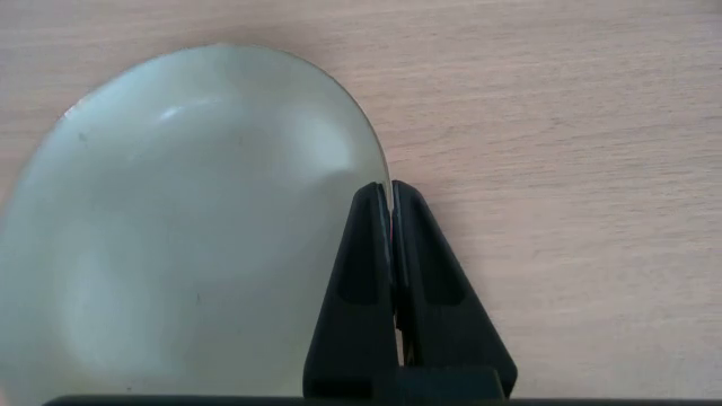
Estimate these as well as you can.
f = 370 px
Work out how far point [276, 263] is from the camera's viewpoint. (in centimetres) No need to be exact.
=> 15 centimeters
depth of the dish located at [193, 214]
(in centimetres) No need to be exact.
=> 15 centimeters
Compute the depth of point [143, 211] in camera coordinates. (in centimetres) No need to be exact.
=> 15 centimeters
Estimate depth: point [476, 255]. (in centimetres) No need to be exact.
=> 15 centimeters
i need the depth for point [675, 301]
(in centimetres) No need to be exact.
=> 14 centimeters
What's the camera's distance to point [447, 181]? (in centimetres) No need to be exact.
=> 16 centimeters
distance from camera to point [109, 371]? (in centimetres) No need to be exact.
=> 14 centimeters
